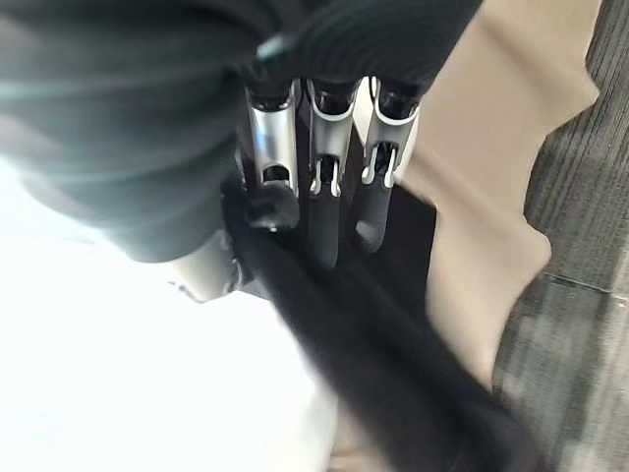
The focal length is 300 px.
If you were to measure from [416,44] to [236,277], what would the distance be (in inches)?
3.61

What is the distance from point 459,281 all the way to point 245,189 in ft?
0.485

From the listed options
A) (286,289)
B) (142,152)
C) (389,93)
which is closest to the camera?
(142,152)

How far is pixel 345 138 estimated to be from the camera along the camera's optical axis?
4.35 inches

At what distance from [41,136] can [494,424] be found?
193mm

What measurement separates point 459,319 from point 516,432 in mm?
62

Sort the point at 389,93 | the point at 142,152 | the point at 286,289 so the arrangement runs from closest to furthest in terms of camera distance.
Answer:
the point at 142,152 < the point at 389,93 < the point at 286,289

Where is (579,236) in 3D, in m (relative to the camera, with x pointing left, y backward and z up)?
(-0.590, -0.637, 0.024)

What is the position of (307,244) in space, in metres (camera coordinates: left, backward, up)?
(0.000, -0.128, 0.001)

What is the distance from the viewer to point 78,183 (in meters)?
0.060

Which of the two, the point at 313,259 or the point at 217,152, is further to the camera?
the point at 313,259

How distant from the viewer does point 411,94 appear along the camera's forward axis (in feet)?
0.292

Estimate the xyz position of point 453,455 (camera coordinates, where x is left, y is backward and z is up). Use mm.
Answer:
(-68, -137, -96)

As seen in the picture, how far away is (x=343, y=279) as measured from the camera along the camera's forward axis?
0.136m

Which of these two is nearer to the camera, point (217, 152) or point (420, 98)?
point (217, 152)

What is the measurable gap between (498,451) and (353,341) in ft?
0.293

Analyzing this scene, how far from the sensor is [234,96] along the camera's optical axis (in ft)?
0.202

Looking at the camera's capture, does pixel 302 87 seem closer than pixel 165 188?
No

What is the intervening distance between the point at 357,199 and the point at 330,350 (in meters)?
0.068

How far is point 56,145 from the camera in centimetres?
5.2

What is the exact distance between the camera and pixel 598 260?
625 millimetres

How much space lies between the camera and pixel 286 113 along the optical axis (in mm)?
95

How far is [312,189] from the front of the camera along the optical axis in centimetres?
12.3
